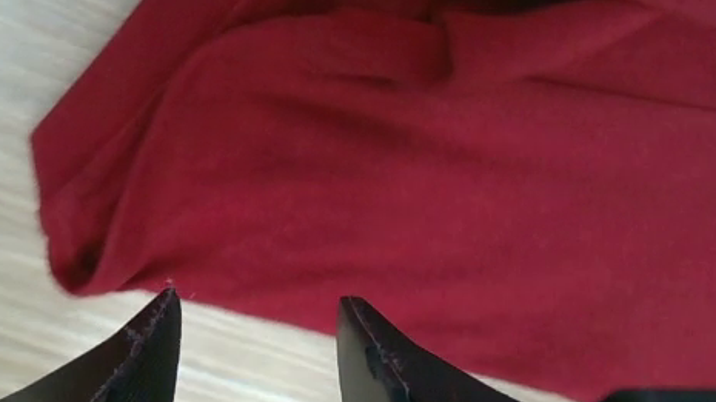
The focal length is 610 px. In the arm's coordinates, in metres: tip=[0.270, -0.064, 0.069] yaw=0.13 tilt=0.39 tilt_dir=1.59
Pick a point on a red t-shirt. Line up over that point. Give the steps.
Red t-shirt: pixel (456, 93)
Going straight down, the gripper lands at: (255, 211)
Error right in the image ≈ 0.060 m
Error up in the image ≈ 0.040 m
Image right, in the arm's axes = (cos(yaw), sin(yaw)) = (cos(0.13), sin(0.13)) = (0.992, 0.130)
Image up, in the arm's axes = (-sin(yaw), cos(yaw)) = (-0.130, 0.992)
Move = error right × image right + error up × image up = 0.060 × (0.992, 0.130) + 0.040 × (-0.130, 0.992) = (0.054, 0.047) m
New position = tip + move = (0.270, -0.064) + (0.054, 0.047) = (0.324, -0.017) m
Distance to move = √(0.054² + 0.047²) = 0.072 m
Lined up before the move (within 0.02 m)? 0.072 ≥ 0.02, so no
